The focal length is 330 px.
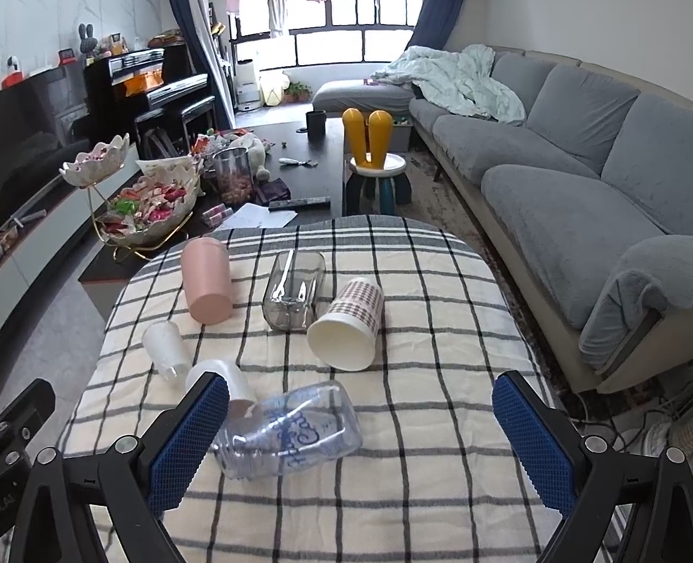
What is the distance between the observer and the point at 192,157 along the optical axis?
0.80 metres

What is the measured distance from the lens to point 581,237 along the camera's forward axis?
0.66m

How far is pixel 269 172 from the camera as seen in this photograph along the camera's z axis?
0.94 meters

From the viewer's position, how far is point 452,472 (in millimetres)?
255

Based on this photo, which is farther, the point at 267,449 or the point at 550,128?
the point at 550,128

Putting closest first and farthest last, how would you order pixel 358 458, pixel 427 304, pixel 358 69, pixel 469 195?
1. pixel 358 458
2. pixel 427 304
3. pixel 469 195
4. pixel 358 69

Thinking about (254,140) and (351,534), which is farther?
(254,140)

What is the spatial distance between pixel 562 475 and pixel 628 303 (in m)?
0.54

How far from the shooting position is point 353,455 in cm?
27.8

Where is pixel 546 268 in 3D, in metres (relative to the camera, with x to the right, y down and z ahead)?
(0.487, -0.031, 0.696)

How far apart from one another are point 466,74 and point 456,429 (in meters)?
2.39

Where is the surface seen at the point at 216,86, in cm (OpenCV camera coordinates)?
(-131.3, -193.6, 267.9)

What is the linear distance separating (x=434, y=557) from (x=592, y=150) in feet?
5.24

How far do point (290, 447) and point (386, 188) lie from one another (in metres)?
1.36

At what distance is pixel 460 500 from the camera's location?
23.3 cm

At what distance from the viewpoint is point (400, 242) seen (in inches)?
20.55

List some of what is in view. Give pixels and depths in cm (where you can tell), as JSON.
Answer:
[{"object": "clear printed cup", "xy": [292, 428]}, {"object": "white cup", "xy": [239, 378], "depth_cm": 29.2}, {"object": "checked table", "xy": [408, 448], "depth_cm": 27.9}]

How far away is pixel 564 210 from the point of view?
0.76 m
